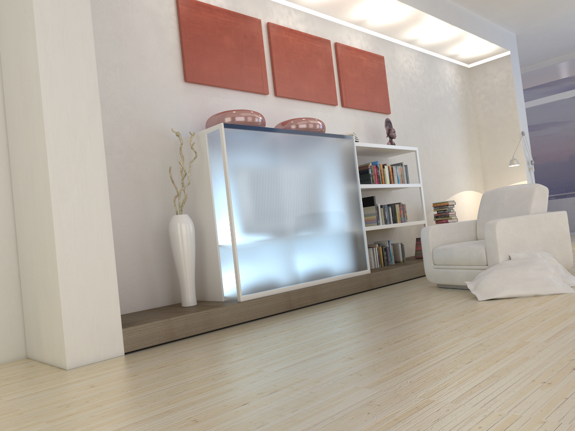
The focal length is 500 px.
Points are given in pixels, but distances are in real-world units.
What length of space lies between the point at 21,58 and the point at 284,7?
10.4ft

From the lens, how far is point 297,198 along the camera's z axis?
4.38m

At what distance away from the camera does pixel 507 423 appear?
148 cm

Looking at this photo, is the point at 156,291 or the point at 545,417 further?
the point at 156,291

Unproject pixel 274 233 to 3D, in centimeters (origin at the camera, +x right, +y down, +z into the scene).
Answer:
(-11, 15, 414)

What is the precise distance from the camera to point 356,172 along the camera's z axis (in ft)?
16.4

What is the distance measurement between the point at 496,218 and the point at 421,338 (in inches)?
92.1

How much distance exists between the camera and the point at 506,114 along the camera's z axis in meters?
8.25

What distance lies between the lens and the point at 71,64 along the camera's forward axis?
10.1 feet

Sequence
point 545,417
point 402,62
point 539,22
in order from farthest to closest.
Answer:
point 539,22, point 402,62, point 545,417

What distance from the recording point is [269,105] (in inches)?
205

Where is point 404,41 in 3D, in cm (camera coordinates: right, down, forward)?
(169, -252, 720)

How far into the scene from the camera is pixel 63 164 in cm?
297

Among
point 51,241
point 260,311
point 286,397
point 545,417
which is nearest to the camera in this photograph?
point 545,417

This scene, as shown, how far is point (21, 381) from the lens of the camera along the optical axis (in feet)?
8.86

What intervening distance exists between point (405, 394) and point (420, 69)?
6.52 m

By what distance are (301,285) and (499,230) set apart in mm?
1661

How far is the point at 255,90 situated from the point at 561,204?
8915mm

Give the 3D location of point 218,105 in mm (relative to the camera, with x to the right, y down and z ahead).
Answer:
(-659, -1048, 4732)

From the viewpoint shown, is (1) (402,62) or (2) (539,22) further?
(2) (539,22)

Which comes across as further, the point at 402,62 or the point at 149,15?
the point at 402,62

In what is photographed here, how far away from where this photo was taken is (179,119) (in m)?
4.42

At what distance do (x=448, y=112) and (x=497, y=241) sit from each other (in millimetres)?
4563
